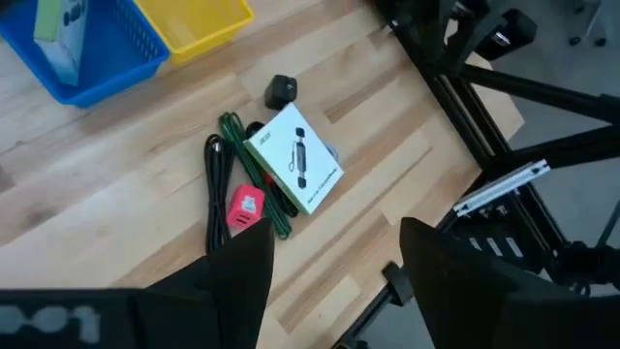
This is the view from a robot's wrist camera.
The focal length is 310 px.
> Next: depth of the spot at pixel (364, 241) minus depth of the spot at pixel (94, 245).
134 millimetres
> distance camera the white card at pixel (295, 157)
388 millimetres
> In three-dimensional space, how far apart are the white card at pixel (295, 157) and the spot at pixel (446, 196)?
300 millimetres
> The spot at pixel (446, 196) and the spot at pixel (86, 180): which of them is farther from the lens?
the spot at pixel (446, 196)
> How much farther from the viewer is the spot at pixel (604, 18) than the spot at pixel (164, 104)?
2100 millimetres
